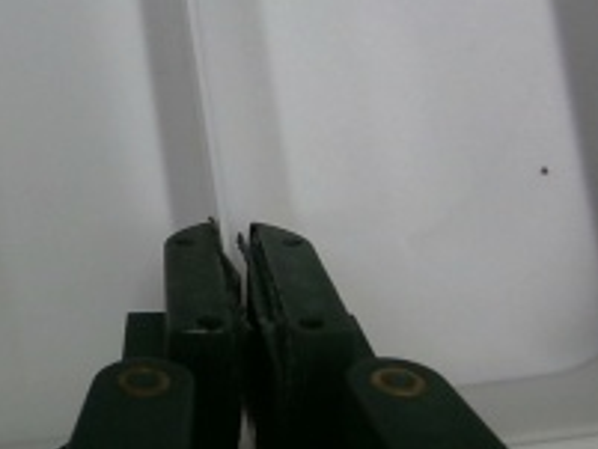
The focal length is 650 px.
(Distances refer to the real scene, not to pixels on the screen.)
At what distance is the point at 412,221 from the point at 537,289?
41 millimetres

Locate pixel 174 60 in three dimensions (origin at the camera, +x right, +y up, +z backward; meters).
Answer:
(-0.038, 0.050, -0.194)

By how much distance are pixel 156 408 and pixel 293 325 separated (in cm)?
2.1

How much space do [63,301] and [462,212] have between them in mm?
122

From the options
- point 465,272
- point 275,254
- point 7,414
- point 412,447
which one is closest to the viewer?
point 412,447

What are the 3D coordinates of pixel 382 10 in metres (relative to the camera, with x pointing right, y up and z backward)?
(0.024, 0.065, -0.206)

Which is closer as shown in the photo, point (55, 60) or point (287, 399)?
point (287, 399)

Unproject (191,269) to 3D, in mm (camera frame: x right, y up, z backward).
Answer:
(-16, -7, -95)

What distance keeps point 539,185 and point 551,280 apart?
0.028 meters

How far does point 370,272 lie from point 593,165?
7.3 cm

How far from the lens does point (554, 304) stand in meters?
0.205

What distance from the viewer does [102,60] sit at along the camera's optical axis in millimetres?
192

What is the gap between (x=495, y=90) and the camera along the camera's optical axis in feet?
0.685

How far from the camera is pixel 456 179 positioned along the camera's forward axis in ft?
0.673

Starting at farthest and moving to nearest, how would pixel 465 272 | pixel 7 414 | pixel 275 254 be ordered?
pixel 465 272 > pixel 7 414 > pixel 275 254

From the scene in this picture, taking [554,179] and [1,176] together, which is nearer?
[1,176]

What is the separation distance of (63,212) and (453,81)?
0.407ft

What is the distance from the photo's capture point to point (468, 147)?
0.206 metres

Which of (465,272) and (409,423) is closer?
(409,423)

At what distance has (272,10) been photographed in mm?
201

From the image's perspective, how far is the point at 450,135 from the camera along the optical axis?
0.206m

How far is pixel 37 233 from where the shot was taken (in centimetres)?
18.5

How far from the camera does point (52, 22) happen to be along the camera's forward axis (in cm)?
19.1
